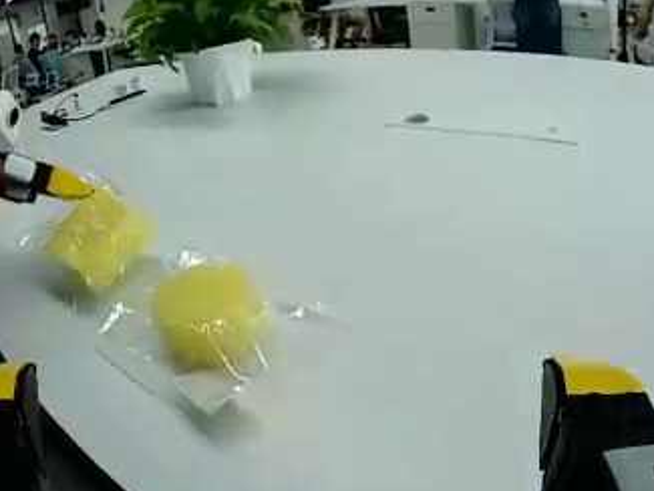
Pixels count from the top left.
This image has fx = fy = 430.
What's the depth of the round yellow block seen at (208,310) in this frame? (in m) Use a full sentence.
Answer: The round yellow block seen at (208,310) appears at a camera distance of 0.272m.
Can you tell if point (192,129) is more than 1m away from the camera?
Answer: no
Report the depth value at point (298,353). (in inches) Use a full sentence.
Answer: The depth of point (298,353) is 11.5in.
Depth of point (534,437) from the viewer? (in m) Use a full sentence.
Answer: The z-distance from the camera to point (534,437) is 0.208m.
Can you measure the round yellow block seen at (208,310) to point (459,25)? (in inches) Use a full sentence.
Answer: Between the round yellow block seen at (208,310) and point (459,25), the distance is 126.0in.
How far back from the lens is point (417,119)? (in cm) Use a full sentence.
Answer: From the lens, point (417,119) is about 62.5cm away.
